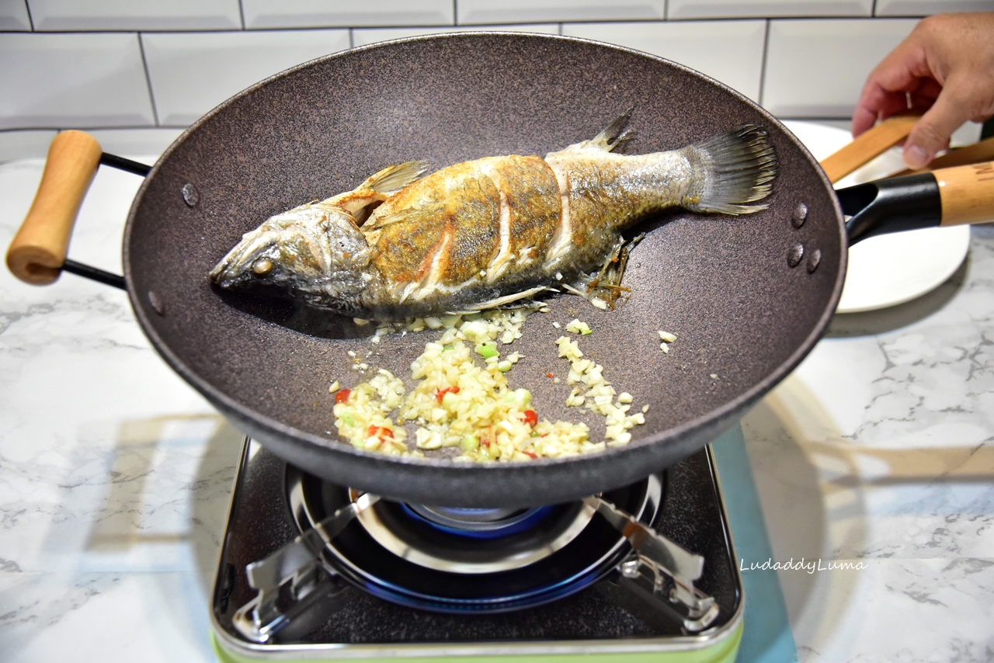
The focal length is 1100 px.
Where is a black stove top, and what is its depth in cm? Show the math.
Position in the image: (471, 571)
Opposite edges: (220, 564), (734, 567)
Apparent span = √((734 − 220)² + (567 − 564)²) = 514 px
Actual span ≈ 24.0 cm
Distance from the camera = focal length × actual span ÷ apparent span = 1100 × 24.0 ÷ 514 = 51.4 cm
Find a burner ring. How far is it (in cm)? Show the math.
Position in the image: (473, 550)
Opposite edges: (297, 525), (628, 553)
Apparent span = √((628 − 297)² + (553 − 525)²) = 332 px
Actual span ≈ 15.7 cm
Distance from the camera = focal length × actual span ÷ apparent span = 1100 × 15.7 ÷ 332 = 52.0 cm
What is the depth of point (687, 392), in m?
0.574
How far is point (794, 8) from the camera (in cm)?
79.5
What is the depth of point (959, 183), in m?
0.538
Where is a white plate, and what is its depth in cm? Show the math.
Position in the image: (887, 252)
Opposite edges: (816, 123), (919, 296)
Apparent span = √((919 − 816)² + (296 − 123)²) = 201 px
Actual span ≈ 12.9 cm
Distance from the camera = focal length × actual span ÷ apparent span = 1100 × 12.9 ÷ 201 = 70.6 cm
